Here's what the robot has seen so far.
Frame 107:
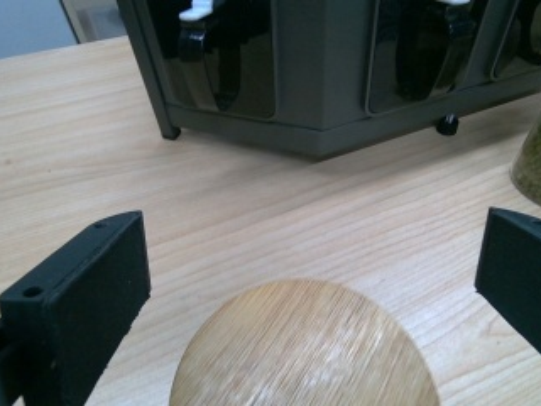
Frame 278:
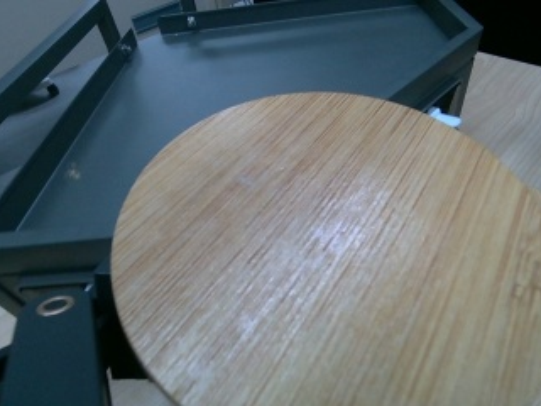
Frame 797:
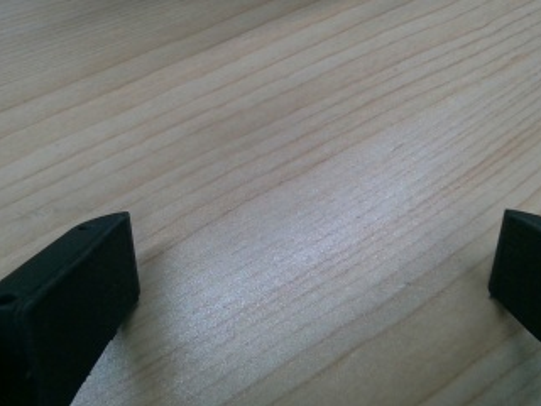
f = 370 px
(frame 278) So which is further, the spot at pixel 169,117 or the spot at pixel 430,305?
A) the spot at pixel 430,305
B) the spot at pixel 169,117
B

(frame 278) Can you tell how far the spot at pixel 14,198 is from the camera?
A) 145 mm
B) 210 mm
B

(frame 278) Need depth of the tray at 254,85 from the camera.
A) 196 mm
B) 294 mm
B

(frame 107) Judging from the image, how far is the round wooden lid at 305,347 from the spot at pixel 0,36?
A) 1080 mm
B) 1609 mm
B

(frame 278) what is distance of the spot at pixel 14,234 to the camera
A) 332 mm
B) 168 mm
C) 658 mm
B

